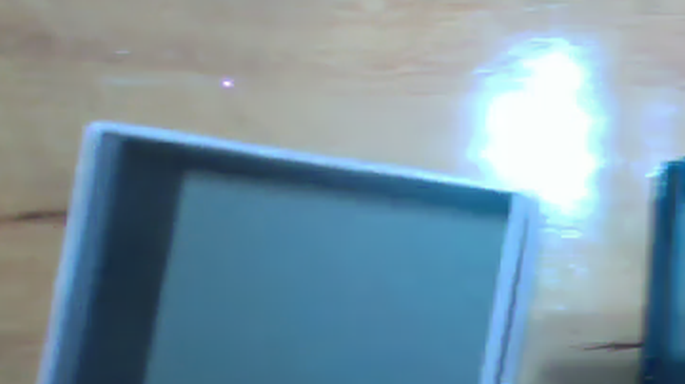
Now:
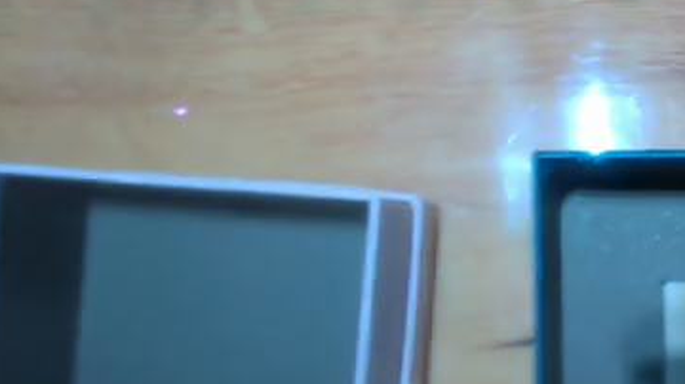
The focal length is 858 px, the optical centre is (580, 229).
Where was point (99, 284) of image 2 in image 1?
[196, 254]
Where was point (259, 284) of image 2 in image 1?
[363, 265]
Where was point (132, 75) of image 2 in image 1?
[242, 42]
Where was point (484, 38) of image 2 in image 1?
[605, 37]
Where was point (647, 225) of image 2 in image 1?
out of view
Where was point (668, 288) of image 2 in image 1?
out of view
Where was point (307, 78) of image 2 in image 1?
[423, 62]
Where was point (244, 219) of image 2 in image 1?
[352, 199]
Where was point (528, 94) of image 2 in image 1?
[644, 96]
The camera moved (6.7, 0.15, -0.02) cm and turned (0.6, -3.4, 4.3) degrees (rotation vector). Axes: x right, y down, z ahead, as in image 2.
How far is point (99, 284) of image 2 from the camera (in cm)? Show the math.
In image 1: (196, 254)
Lens distortion: small
Corrected for the turn = (196, 254) rotated by (-0.6, 3.4, -4.3) degrees = (259, 288)
Parallax in x = 259 − 99 = 160 px
Pixels from centre = 259 − 580 = -321 px
Depth = (focal length × move right − pixels from centre × move ahead) / parallax = (858 × 6.7 − (-321) × (-0.02)) / 160 = (5748.6 − 6.42) / 160 = 5742.18 / 160 = 35.9 cm
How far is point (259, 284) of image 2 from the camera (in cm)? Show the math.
In image 1: (363, 265)
Lens distortion: small
Corrected for the turn = (363, 265) rotated by (-0.6, 3.4, -4.3) degrees = (420, 288)
Parallax in x = 420 − 259 = 161 px
Pixels from centre = 420 − 580 = -160 px
Depth = (focal length × move right − pixels from centre × move ahead) / parallax = (858 × 6.7 − (-160) × (-0.02)) / 161 = (5748.6 − 3.2) / 161 = 5745.4 / 161 = 35.7 cm
